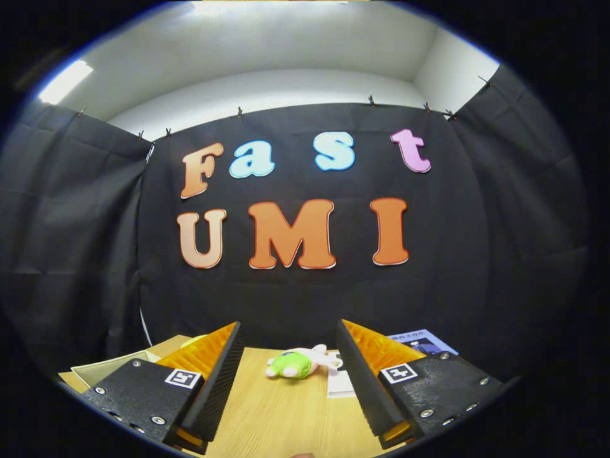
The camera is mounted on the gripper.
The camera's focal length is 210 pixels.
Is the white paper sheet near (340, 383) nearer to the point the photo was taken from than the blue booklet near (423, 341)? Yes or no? Yes
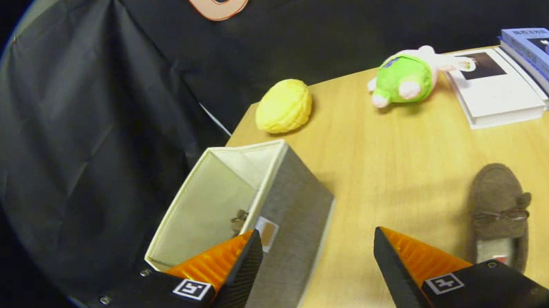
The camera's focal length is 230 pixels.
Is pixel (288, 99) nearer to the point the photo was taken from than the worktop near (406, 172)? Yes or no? No
